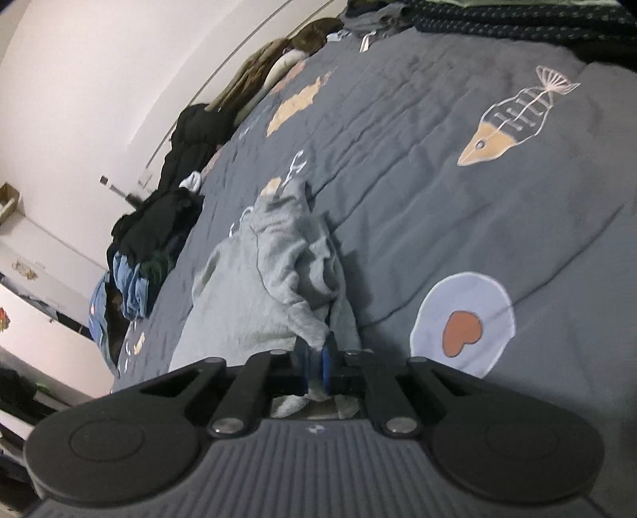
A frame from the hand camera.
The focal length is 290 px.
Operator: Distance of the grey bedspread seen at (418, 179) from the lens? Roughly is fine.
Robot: Roughly 21cm from the viewpoint.
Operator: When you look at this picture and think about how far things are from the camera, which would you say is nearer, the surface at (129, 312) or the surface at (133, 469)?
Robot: The surface at (133, 469) is closer.
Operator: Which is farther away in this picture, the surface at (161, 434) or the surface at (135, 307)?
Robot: The surface at (135, 307), it's more distant.
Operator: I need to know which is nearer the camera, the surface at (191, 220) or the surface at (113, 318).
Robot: The closer one is the surface at (191, 220).
